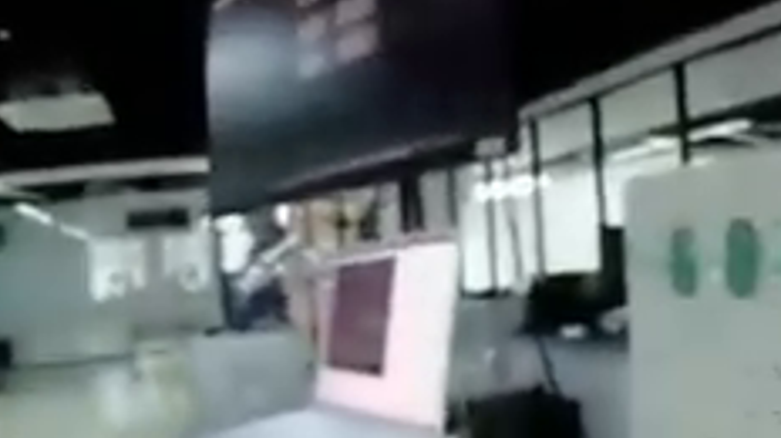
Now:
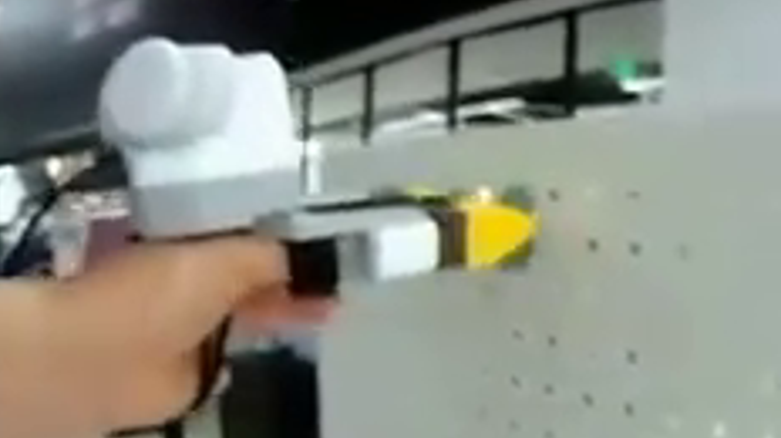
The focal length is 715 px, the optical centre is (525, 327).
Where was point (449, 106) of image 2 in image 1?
[680, 130]
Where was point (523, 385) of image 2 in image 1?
out of view
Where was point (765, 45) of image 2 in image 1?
out of view
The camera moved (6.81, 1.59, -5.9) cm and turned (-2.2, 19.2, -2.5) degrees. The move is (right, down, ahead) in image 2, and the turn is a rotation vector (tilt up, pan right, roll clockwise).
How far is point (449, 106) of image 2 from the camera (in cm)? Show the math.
In image 1: (680, 130)
Lens distortion: too large to triangulate
Depth ≈ 480.2 cm
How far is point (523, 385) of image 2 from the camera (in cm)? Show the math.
In image 1: out of view, so can't triangulate
Depth ≈ 39.0 cm
